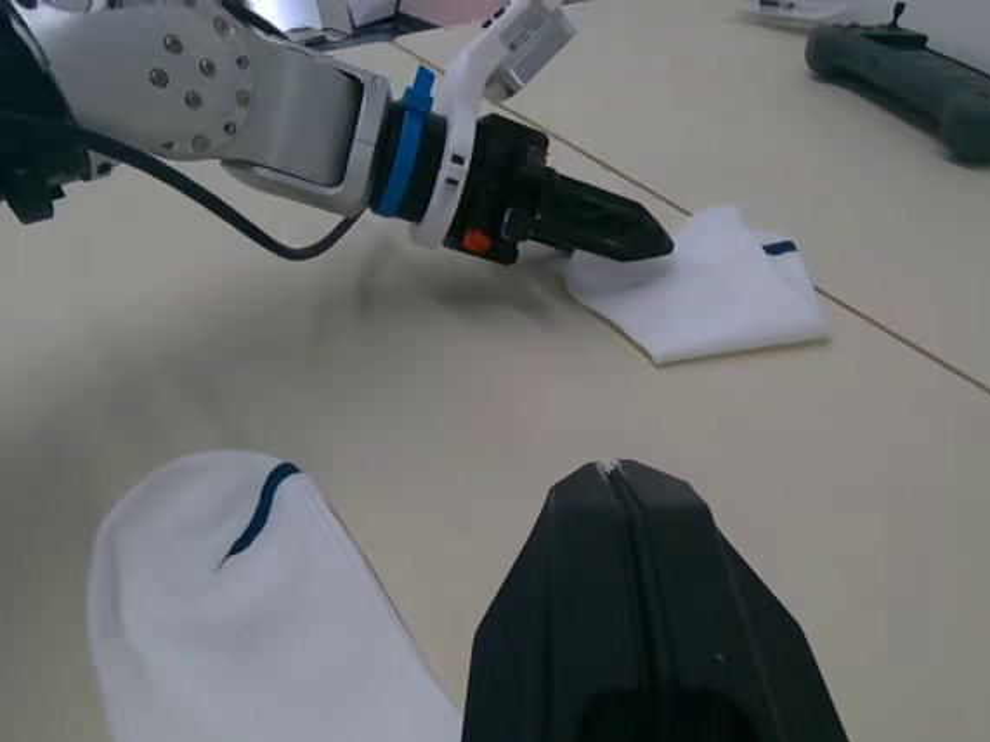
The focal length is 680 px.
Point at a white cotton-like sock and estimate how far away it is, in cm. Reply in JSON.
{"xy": [274, 702], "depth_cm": 19.0}
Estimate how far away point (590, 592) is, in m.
0.066
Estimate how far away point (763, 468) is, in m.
0.254
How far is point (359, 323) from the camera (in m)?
0.319
